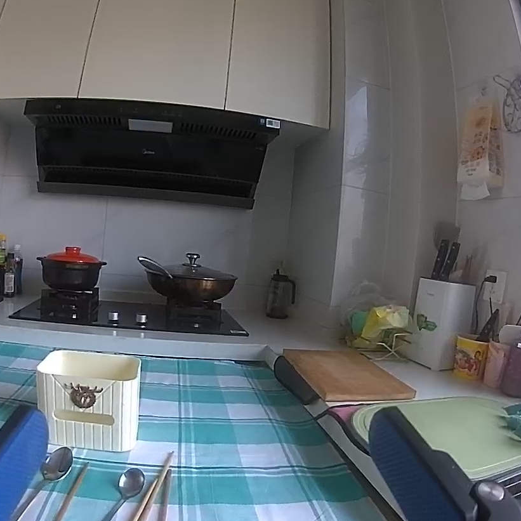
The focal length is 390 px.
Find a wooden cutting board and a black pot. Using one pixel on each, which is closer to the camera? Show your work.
Wooden cutting board: pixel (339, 373), depth ≈ 81.5 cm
Black pot: pixel (67, 270), depth ≈ 124.0 cm
Depths: 81.5 < 124.0
Closer: wooden cutting board
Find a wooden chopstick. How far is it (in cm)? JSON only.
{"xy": [74, 487], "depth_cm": 45.5}
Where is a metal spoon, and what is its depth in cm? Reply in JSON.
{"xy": [131, 481], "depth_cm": 47.3}
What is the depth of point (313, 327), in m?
1.326
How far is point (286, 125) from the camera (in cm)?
128.7
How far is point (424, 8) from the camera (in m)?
0.960
